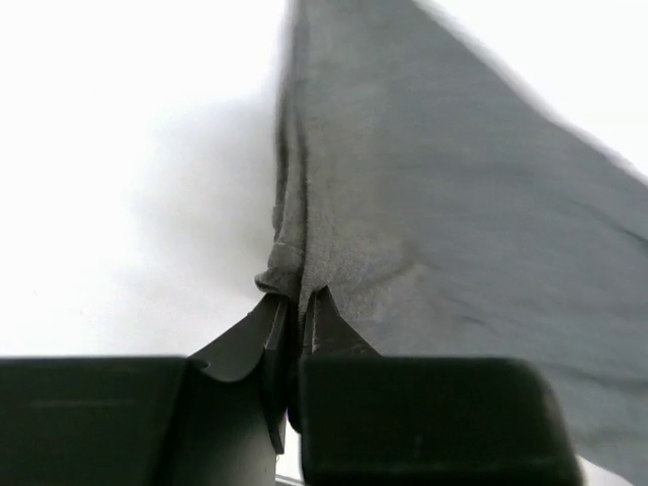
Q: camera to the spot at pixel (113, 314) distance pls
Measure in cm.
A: 33.5 cm.
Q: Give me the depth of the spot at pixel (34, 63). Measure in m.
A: 0.257 m.
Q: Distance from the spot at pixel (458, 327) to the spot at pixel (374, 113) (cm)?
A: 19.1 cm.
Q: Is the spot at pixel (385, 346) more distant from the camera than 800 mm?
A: No.
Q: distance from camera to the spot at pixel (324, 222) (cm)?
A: 29.3 cm.
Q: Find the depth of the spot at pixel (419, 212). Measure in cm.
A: 30.0 cm.
